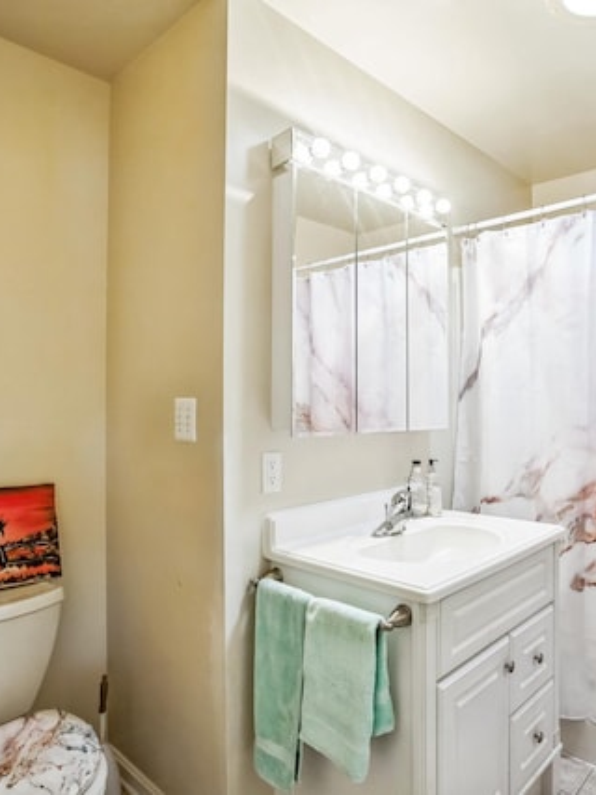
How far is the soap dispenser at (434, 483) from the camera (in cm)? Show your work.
Endpoints: (434, 458), (435, 516)
Real size: about 21.0 cm
Apparent size = sqrt((435 - 434)^2 + (516 - 458)^2) = 58 px
Focal length: about 540 px
Depth = focal length * real size / apparent size = 540 * 21.0 / 58 = 195.5 cm
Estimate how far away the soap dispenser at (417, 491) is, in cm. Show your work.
Endpoints: (415, 459), (419, 516)
Real size: about 20.5 cm
Apparent size = sqrt((419 - 415)^2 + (516 - 459)^2) = 57 px
Depth = focal length * real size / apparent size = 540 * 20.5 / 57 = 194.2 cm
